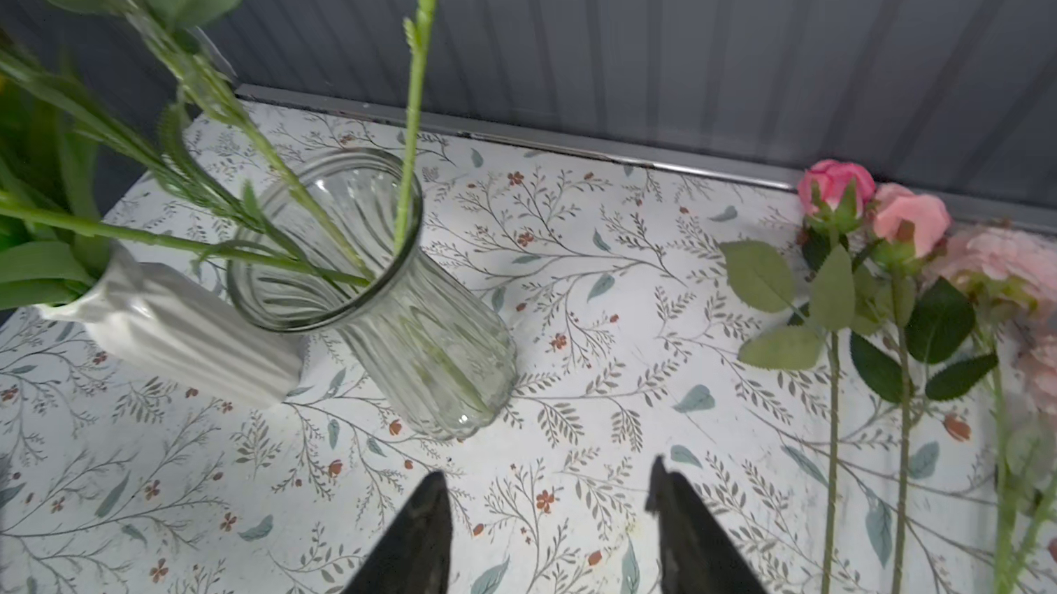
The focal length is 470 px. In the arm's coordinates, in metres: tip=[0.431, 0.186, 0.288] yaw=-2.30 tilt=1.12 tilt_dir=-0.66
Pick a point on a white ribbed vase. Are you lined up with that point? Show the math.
White ribbed vase: at (147, 314)
Where the gripper would land if lowered vertically: (621, 582)
Gap right in the picture ≈ -0.281 m
Gap up in the picture ≈ 0.121 m
Picture right, in the arm's axes = (cos(yaw), sin(yaw)) = (cos(-2.30), sin(-2.30)) = (-0.666, -0.746)
Picture up, in the arm's axes = (-sin(yaw), cos(yaw)) = (0.746, -0.666)
Move = gap right · picture right + gap up · picture up = -0.281 · (-0.666, -0.746) + 0.121 · (0.746, -0.666) = (0.277, 0.129) m
Goal = tip + move = (0.431, 0.186) + (0.277, 0.129) = (0.708, 0.315) m
Distance to move = √(0.277² + 0.129²) = 0.306 m
Lined up (within 0.02 m)? 0.306 ≥ 0.02, so no
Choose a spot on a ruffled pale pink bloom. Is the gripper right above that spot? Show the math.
Ruffled pale pink bloom: at (1005, 255)
Where the gripper would land if lowered vertically: (621, 582)
Gap right in the picture ≈ 0.271 m
Gap up in the picture ≈ 0.163 m
Picture right, in the arm's axes = (cos(yaw), sin(yaw)) = (cos(-2.30), sin(-2.30)) = (-0.666, -0.746)
Picture up, in the arm's axes = (-sin(yaw), cos(yaw)) = (0.746, -0.666)
Move = gap right · picture right + gap up · picture up = 0.271 · (-0.666, -0.746) + 0.163 · (0.746, -0.666) = (-0.059, -0.311) m
Goal = tip + move = (0.431, 0.186) + (-0.059, -0.311) = (0.372, -0.125) m
Distance to move = √((-0.059)² + (-0.311)²) = 0.317 m
Lined up (within 0.02 m)? 0.317 ≥ 0.02, so no
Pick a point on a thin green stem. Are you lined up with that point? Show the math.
Thin green stem: at (1005, 581)
Where the gripper would land if lowered vertically: (621, 582)
Gap right in the picture ≈ 0.221 m
Gap up in the picture ≈ 0.000 m
Picture right, in the arm's axes = (cos(yaw), sin(yaw)) = (cos(-2.30), sin(-2.30)) = (-0.666, -0.746)
Picture up, in the arm's axes = (-sin(yaw), cos(yaw)) = (0.746, -0.666)
Move = gap right · picture right + gap up · picture up = 0.221 · (-0.666, -0.746) + 0.000 · (0.746, -0.666) = (-0.147, -0.165) m
Goal = tip + move = (0.431, 0.186) + (-0.147, -0.165) = (0.284, 0.021) m
Distance to move = √((-0.147)² + (-0.165)²) = 0.221 m
Lined up (within 0.02 m)? 0.221 ≥ 0.02, so no
